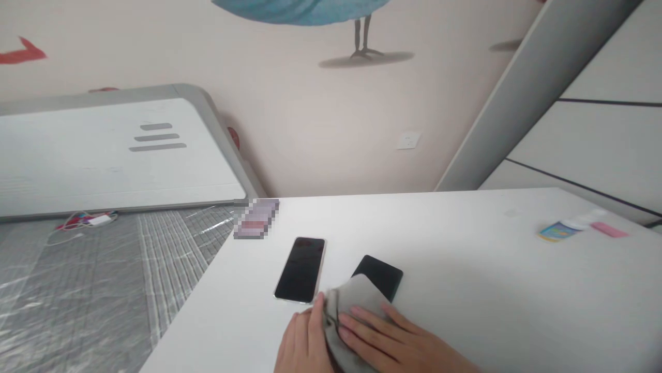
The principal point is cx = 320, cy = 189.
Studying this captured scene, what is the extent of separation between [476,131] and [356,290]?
91.2 centimetres

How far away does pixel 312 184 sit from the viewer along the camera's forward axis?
81.1 centimetres

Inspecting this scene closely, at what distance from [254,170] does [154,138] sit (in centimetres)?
35.9

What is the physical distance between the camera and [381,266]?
30.7cm

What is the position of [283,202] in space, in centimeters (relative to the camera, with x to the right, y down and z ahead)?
(-11.9, 5.6, 52.9)

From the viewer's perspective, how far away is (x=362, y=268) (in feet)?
0.999

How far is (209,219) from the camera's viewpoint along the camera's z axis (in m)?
0.744

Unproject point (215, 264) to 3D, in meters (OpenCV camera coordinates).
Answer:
(-0.223, 0.212, 0.349)

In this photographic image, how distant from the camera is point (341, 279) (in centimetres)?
30.5

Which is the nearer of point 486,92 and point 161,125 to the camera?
point 161,125

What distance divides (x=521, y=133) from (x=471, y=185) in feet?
1.046

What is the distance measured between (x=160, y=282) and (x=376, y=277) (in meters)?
0.654

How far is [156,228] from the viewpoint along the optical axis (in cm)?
72.7

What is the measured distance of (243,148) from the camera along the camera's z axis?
737mm

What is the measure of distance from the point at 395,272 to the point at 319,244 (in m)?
0.158

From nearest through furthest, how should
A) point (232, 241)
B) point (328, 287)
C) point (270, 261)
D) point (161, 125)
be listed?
point (328, 287)
point (270, 261)
point (232, 241)
point (161, 125)

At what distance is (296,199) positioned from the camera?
1.769 ft

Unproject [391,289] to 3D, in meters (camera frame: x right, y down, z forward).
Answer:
(0.116, 0.220, 0.271)

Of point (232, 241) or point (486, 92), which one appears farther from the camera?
point (486, 92)

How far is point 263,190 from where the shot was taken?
0.847 metres

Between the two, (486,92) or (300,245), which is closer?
(300,245)

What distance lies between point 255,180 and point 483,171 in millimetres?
1036

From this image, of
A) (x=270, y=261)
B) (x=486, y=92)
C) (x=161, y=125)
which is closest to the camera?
(x=270, y=261)
